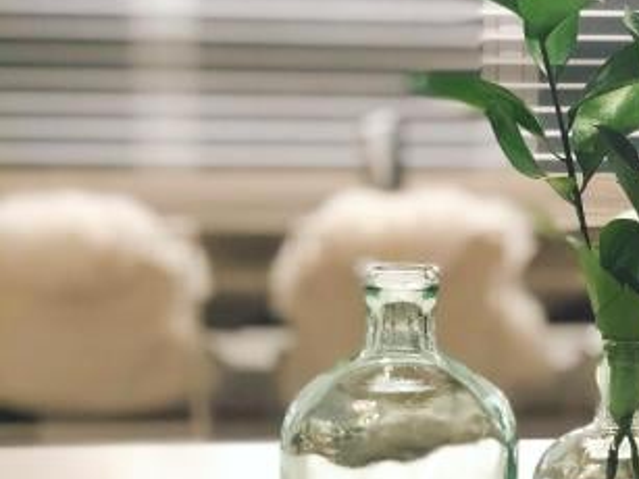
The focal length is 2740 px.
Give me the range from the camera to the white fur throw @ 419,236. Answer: 3.75 m
